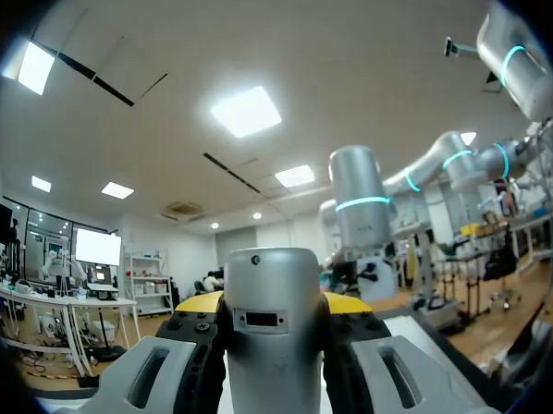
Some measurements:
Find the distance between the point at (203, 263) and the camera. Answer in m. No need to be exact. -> Depth: 5.70 m.
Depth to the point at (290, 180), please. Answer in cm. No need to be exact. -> 370 cm or so.
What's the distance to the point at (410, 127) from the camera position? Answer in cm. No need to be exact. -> Estimated at 232 cm.
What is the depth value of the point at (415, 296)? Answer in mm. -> Depth: 1719 mm.
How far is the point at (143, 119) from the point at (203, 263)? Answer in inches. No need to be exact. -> Estimated: 195 in.
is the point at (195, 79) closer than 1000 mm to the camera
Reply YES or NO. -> NO.
